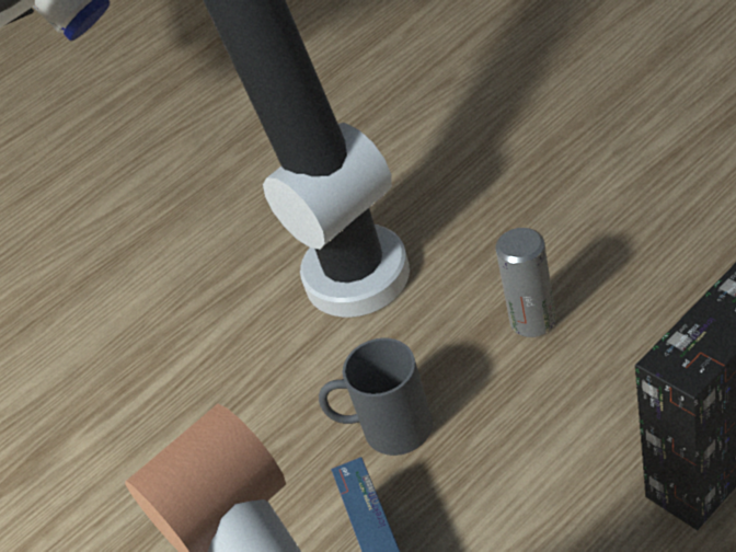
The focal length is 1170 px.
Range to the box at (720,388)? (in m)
Approximately 1.02 m.

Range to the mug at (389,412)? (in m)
Approximately 1.22 m.

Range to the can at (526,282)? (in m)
Approximately 1.28 m.

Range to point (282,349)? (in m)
Approximately 1.42 m.

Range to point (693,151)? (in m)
Approximately 1.50 m.

